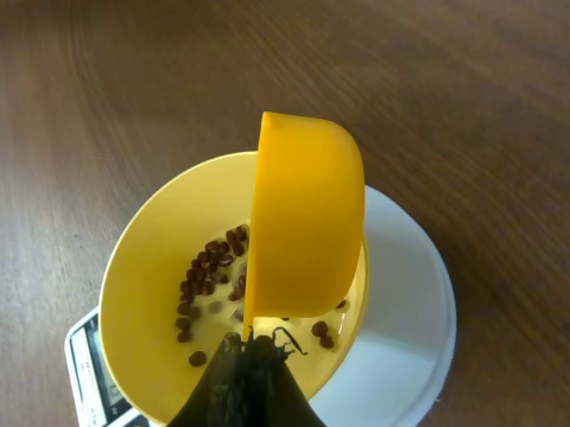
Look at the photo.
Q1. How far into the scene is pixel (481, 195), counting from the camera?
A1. approximately 231 millimetres

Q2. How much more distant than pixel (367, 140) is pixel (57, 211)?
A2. approximately 58 millimetres

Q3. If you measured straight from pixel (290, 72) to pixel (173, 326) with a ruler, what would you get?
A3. approximately 229 millimetres

